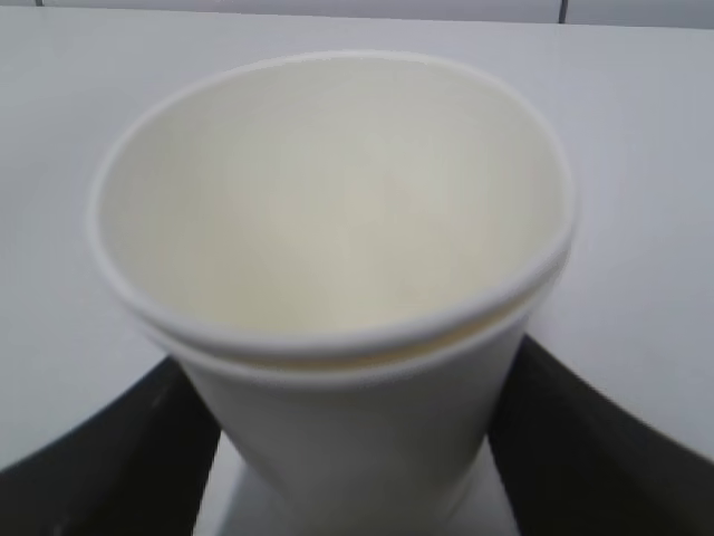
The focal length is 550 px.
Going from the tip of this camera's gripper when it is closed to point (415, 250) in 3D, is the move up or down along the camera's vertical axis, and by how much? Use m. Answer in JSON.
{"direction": "up", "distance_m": 0.025}

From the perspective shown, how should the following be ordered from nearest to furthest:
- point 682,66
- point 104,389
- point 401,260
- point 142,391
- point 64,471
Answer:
point 64,471 < point 142,391 < point 401,260 < point 104,389 < point 682,66

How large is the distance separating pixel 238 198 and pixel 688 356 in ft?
0.426

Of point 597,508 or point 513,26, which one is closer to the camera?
point 597,508

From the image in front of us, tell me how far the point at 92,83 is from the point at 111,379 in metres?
0.227

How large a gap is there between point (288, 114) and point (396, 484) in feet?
0.245

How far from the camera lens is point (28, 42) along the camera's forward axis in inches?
15.14

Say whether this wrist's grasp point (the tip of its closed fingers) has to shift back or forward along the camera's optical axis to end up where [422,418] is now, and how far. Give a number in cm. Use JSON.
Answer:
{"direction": "back", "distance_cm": 4.1}

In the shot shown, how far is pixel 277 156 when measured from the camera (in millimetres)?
118

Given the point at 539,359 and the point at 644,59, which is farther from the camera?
the point at 644,59

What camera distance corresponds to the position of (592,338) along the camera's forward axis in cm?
16.1

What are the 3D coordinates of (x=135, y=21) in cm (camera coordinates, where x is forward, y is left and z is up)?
(39.9, 16.2, 16.3)

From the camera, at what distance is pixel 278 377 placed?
68mm

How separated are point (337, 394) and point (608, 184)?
18.2cm

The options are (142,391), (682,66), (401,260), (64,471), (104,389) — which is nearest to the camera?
(64,471)

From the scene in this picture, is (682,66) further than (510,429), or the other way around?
(682,66)

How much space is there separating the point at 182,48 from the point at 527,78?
0.216 meters

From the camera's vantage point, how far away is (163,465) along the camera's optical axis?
86mm

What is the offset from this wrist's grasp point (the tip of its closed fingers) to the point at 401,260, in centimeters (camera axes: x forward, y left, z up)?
(1.1, -1.1, 2.2)

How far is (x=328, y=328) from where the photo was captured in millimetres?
146

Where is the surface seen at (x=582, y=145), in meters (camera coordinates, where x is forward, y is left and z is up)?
(0.236, -0.096, 0.044)

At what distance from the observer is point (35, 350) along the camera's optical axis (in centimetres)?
17.6

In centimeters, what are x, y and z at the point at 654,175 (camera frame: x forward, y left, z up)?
(21.6, -11.5, 2.8)

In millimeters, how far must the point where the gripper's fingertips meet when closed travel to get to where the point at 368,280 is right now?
24

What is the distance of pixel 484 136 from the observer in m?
0.102

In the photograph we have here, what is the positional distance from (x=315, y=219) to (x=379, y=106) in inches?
1.20

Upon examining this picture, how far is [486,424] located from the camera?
0.111 m
